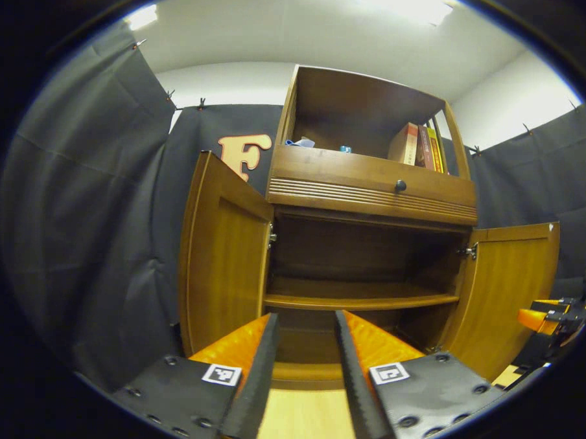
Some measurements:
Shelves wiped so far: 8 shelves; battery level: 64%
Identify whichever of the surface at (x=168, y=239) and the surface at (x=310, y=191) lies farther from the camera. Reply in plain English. The more distant is the surface at (x=168, y=239).
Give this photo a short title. Wooden Cabinet with Open Doors
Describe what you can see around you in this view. A brown wooden cabinet stands in front of me with both lower doors swung open, showing mostly bare shelves. Above them is a closed drawer, and an open upper shelf holds some books on the right. Dark fabric hangs on the walls around it, and my two gripper fingers, with orange parts and printed markers, are at the bottom.
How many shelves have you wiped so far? I have wiped 8 shelves so far.
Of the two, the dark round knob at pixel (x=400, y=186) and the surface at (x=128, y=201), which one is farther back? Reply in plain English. The surface at (x=128, y=201) sits farther back.
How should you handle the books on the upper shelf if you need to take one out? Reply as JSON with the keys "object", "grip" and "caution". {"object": "book", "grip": "pinch both sides near the spine and pull straight out", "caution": "move slowly so the neighbouring books don't topple"}
